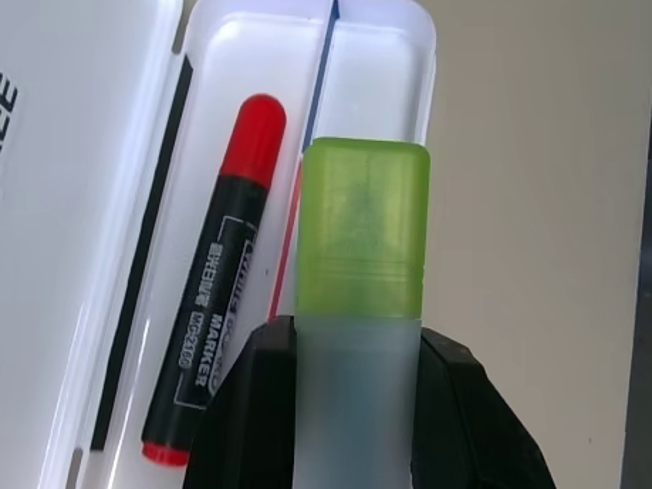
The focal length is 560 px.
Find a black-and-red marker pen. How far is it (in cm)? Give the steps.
Location: (206, 314)
Endpoints: (163, 464), (271, 97)
Apparent size = √((271 - 163)² + (464 - 97)²) = 383 px
Actual size ≈ 12.4 cm
Distance from the camera = focal length · actual size / apparent size = 560 · 12.4 / 383 = 18.1 cm
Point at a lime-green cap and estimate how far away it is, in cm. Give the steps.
Location: (361, 246)
Endpoints: (357, 315), (368, 140)
Apparent size = √((368 - 357)² + (315 - 140)²) = 175 px
Actual size ≈ 3.4 cm
Distance from the camera = focal length · actual size / apparent size = 560 · 3.4 / 175 = 10.9 cm
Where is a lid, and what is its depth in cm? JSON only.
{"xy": [7, 122], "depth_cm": 14.9}
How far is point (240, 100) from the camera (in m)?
0.196
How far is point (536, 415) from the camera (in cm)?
16.9
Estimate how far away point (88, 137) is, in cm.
17.1
